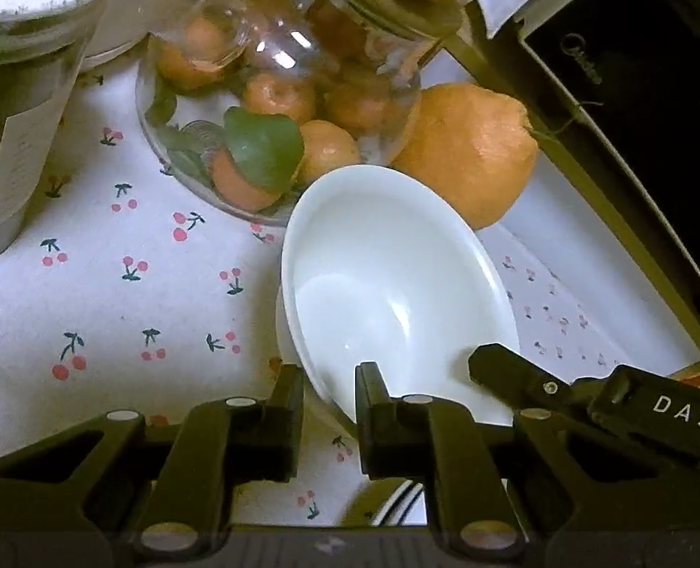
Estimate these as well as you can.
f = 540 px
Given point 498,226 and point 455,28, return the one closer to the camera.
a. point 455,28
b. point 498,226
a.
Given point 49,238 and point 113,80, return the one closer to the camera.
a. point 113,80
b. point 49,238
b.
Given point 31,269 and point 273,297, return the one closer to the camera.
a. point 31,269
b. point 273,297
a.
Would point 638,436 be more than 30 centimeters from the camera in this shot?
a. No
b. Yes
a.
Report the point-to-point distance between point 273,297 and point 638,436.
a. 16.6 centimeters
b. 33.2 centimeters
a.
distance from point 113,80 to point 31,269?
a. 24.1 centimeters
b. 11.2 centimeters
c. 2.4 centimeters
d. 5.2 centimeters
b.
